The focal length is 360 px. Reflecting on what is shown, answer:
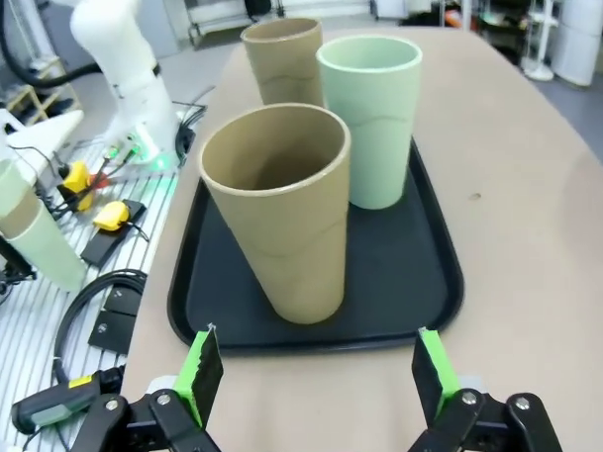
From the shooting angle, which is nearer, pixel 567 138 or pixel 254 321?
pixel 254 321

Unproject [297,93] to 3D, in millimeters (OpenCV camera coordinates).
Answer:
(-5, -143, 368)

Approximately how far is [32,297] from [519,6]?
3.27 m

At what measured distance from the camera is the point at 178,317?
0.30m

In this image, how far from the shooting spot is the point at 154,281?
0.34 m

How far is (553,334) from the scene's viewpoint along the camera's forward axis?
24.7cm

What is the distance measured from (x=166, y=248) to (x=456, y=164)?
0.35 metres

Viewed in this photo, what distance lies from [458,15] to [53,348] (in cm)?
348.1

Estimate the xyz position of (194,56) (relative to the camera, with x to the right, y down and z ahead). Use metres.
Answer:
(-1.100, -1.744, 3.293)

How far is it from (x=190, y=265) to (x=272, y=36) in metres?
0.27

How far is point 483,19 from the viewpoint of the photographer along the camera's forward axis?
2.18m

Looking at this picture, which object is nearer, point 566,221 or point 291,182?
point 291,182

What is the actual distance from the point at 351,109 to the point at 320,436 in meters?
0.25

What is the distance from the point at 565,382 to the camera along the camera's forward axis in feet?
0.71

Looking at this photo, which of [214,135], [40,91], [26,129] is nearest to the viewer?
[214,135]

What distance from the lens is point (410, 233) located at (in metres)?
0.34

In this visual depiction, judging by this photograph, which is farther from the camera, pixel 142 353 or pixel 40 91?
pixel 40 91

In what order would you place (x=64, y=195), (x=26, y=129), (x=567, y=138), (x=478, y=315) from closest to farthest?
(x=478, y=315), (x=567, y=138), (x=64, y=195), (x=26, y=129)

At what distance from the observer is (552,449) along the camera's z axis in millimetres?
61

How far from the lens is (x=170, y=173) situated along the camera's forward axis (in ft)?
2.31

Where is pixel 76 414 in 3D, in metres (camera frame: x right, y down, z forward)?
(-0.321, 0.264, 0.384)

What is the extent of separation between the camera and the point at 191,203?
1.356 feet

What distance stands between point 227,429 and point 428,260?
22.7 cm
